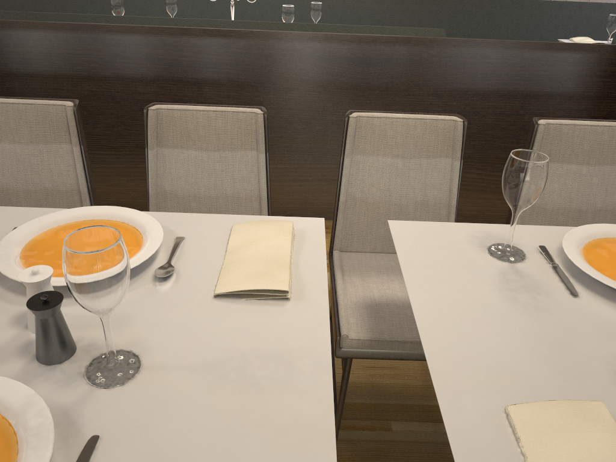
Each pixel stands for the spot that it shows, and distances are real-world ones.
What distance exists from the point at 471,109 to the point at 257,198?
1441 mm

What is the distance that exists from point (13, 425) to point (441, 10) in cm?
453

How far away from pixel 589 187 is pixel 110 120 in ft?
7.07

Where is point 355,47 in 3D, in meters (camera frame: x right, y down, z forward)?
(0.22, -0.76, 2.51)

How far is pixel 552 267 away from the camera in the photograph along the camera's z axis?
113 cm

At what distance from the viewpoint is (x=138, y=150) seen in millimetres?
2744

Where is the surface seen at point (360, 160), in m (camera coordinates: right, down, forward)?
(0.16, -0.15, 1.63)

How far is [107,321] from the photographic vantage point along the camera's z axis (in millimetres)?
771

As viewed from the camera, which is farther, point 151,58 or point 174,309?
point 151,58

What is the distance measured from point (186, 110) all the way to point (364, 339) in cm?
83

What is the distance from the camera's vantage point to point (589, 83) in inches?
102

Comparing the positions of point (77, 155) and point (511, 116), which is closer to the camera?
point (77, 155)

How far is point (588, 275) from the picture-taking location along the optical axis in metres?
1.10

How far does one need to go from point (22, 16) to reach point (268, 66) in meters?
1.23

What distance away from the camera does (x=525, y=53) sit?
2.52m

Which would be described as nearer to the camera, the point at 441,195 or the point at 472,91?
the point at 441,195

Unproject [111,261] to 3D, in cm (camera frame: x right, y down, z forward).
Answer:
(-26, 7, 70)

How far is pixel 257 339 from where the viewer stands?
2.92ft

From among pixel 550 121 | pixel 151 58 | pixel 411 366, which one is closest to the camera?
pixel 550 121

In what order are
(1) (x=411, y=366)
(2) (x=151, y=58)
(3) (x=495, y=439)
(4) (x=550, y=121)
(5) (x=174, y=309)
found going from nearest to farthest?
(3) (x=495, y=439) → (5) (x=174, y=309) → (4) (x=550, y=121) → (1) (x=411, y=366) → (2) (x=151, y=58)

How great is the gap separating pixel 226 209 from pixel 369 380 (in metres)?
0.78

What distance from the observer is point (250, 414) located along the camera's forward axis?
75 centimetres

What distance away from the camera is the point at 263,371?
824 millimetres
